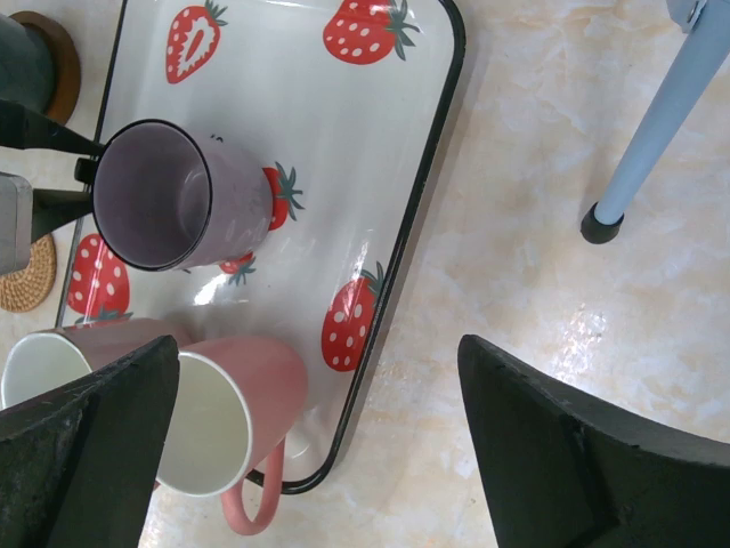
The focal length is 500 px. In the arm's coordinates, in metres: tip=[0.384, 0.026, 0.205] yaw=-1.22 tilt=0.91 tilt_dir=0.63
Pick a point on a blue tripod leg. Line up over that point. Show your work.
Blue tripod leg: at (715, 31)
Going straight down, the gripper lands at: (419, 306)
Offset right in the image ≈ 0.113 m
Offset up in the image ≈ 0.093 m
Image right, in the arm's axes = (cos(yaw), sin(yaw)) = (cos(-1.22), sin(-1.22)) = (0.344, -0.939)
Image up, in the arm's axes = (-sin(yaw), cos(yaw)) = (0.939, 0.344)
Move = offset right × image right + offset up × image up = 0.113 × (0.344, -0.939) + 0.093 × (0.939, 0.344) = (0.126, -0.074) m
Target = tip + move = (0.384, 0.026) + (0.126, -0.074) = (0.510, -0.048) m
Distance to move = √(0.126² + (-0.074)²) = 0.146 m
Lined up already (within 0.02 m)? 0.146 ≥ 0.02, so no
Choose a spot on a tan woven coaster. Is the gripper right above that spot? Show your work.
Tan woven coaster: at (16, 290)
Going straight down, the gripper lands at: (419, 306)
Offset right in the image ≈ -0.369 m
Offset up in the image ≈ 0.005 m
Image right, in the arm's axes = (cos(yaw), sin(yaw)) = (cos(-1.22), sin(-1.22)) = (0.344, -0.939)
Image up, in the arm's axes = (-sin(yaw), cos(yaw)) = (0.939, 0.344)
Move = offset right × image right + offset up × image up = -0.369 × (0.344, -0.939) + 0.005 × (0.939, 0.344) = (-0.122, 0.348) m
Target = tip + move = (0.384, 0.026) + (-0.122, 0.348) = (0.262, 0.374) m
Distance to move = √((-0.122)² + 0.348²) = 0.369 m
Lined up (within 0.02 m)? 0.369 ≥ 0.02, so no
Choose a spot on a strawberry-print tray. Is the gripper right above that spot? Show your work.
Strawberry-print tray: at (315, 80)
Going straight down, the gripper lands at: (419, 306)
Offset right in the image ≈ -0.070 m
Offset up in the image ≈ 0.155 m
Image right, in the arm's axes = (cos(yaw), sin(yaw)) = (cos(-1.22), sin(-1.22)) = (0.344, -0.939)
Image up, in the arm's axes = (-sin(yaw), cos(yaw)) = (0.939, 0.344)
Move = offset right × image right + offset up × image up = -0.070 × (0.344, -0.939) + 0.155 × (0.939, 0.344) = (0.121, 0.119) m
Target = tip + move = (0.384, 0.026) + (0.121, 0.119) = (0.505, 0.145) m
Distance to move = √(0.121² + 0.119²) = 0.170 m
Lined up (within 0.02 m)? 0.170 ≥ 0.02, so no
